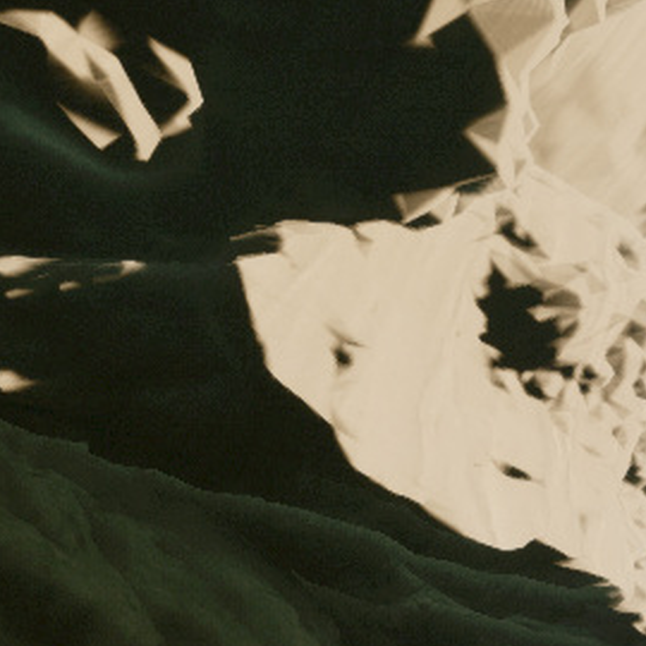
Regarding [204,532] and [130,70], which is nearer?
[130,70]

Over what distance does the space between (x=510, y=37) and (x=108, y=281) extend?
8228 millimetres

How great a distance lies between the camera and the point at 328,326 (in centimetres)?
1253

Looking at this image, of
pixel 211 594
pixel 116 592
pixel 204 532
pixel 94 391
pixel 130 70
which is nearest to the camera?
pixel 94 391

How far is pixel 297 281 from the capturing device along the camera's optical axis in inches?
505

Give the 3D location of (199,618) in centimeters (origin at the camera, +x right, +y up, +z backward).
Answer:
(-231, -563, -1552)

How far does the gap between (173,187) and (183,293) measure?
376cm

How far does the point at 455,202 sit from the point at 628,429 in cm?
652

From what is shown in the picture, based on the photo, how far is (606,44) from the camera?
20777 mm

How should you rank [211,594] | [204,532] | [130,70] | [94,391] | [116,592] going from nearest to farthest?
[94,391], [130,70], [116,592], [211,594], [204,532]

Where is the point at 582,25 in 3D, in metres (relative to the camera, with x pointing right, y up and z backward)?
(6.55, 7.53, -18.29)

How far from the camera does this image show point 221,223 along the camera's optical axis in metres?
16.6

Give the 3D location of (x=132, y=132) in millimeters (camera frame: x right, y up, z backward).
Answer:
(-3113, 3189, -12707)

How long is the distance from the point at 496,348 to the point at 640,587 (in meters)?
6.82

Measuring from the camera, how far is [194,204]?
53.6 ft

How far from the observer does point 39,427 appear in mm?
12186

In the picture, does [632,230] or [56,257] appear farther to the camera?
[632,230]

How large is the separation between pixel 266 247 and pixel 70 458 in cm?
946

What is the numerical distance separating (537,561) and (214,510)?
1139 centimetres

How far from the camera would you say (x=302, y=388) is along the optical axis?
1105 cm

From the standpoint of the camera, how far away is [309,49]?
13510mm

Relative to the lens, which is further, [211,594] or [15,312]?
[211,594]

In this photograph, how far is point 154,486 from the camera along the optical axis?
21714 mm
